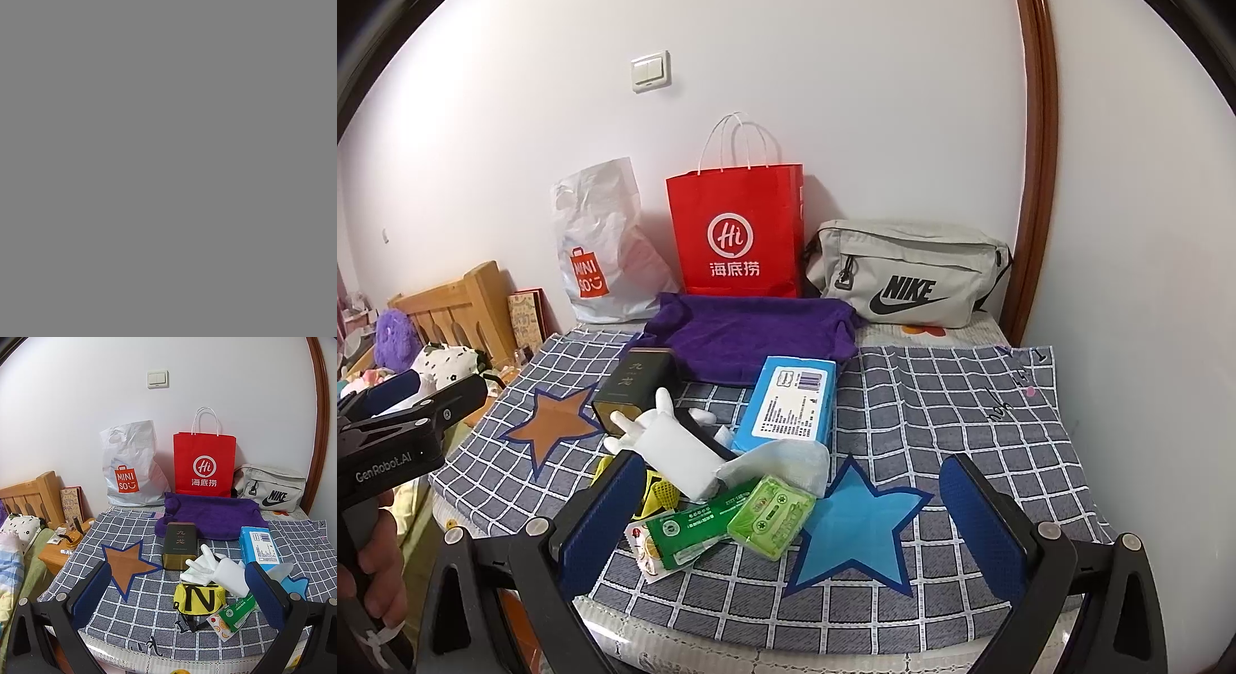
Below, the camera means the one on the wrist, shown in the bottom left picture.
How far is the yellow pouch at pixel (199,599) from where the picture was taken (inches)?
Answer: 10.9
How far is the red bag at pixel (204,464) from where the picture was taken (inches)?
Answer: 22.0
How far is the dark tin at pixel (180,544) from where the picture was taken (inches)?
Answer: 14.1
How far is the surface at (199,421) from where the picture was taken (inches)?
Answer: 23.3
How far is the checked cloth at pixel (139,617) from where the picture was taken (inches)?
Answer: 10.2
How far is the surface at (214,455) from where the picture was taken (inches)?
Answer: 21.2
